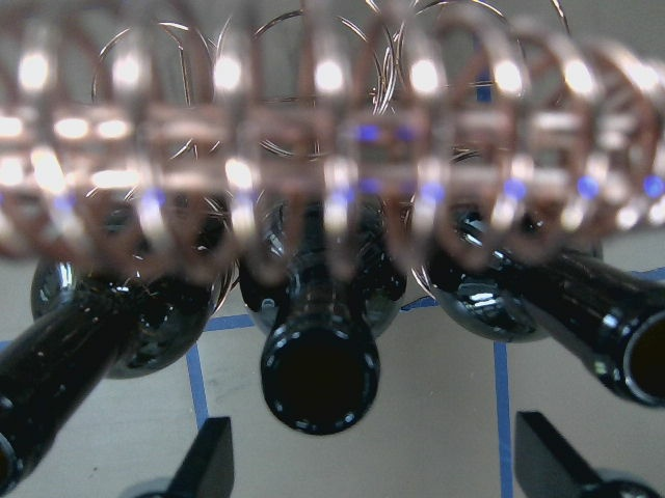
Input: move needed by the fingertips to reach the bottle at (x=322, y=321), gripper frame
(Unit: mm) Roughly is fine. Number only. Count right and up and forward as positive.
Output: (-15, +47, -46)
